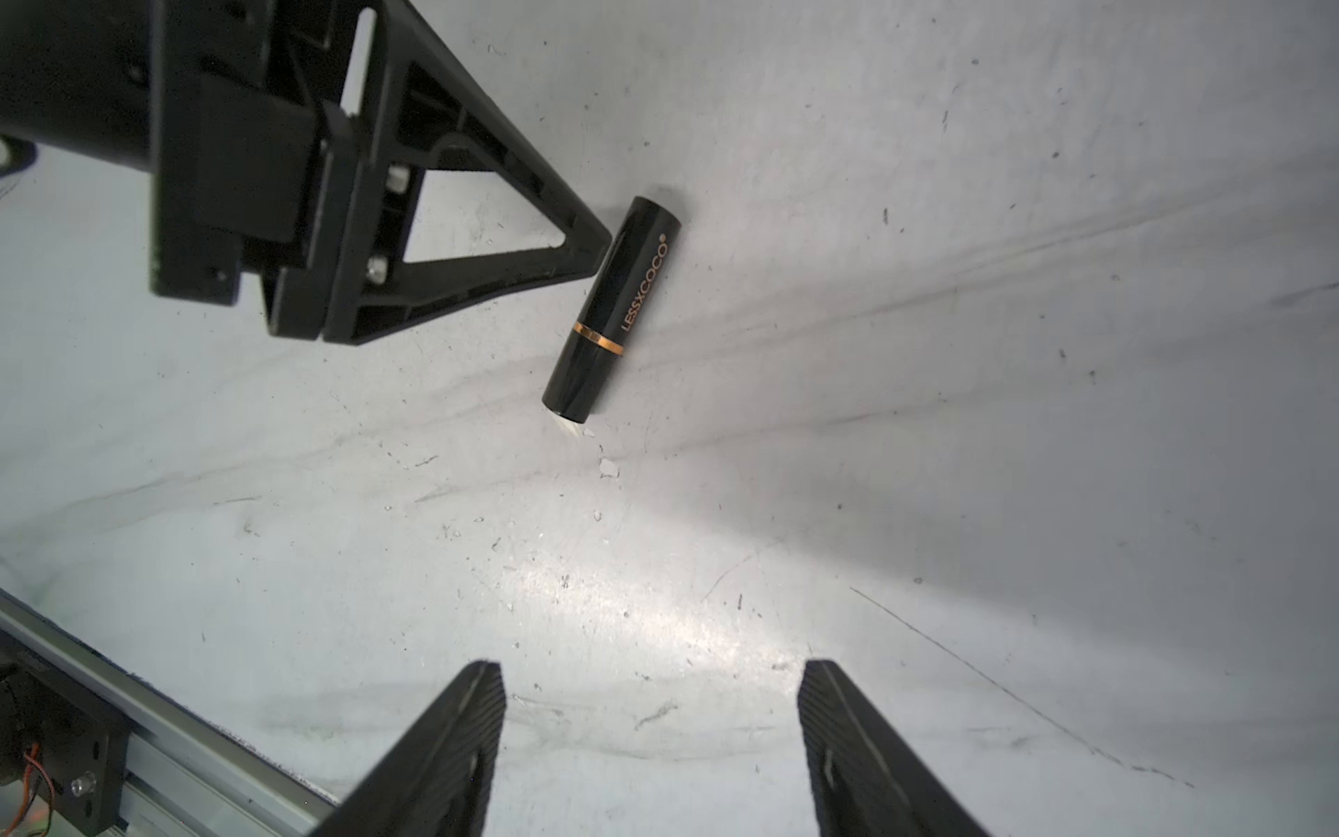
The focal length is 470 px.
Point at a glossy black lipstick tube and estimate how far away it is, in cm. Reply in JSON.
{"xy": [644, 242], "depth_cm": 17.0}
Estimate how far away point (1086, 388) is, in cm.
14.0
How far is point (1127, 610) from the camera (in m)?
0.14
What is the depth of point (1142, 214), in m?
0.14
